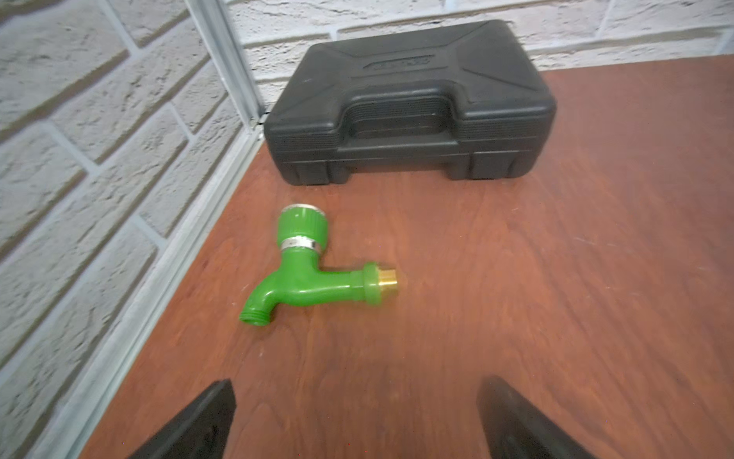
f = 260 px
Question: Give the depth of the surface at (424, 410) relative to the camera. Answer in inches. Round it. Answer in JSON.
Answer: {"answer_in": 6}

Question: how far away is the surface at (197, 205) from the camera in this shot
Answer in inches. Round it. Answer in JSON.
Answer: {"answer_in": 12}

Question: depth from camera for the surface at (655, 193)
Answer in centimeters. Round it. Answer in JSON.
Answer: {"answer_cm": 22}

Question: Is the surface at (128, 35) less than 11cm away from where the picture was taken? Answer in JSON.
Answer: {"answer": false}

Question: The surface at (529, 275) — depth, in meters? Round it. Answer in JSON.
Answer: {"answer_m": 0.19}

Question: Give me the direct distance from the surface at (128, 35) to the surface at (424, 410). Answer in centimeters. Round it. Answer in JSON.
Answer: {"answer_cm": 37}

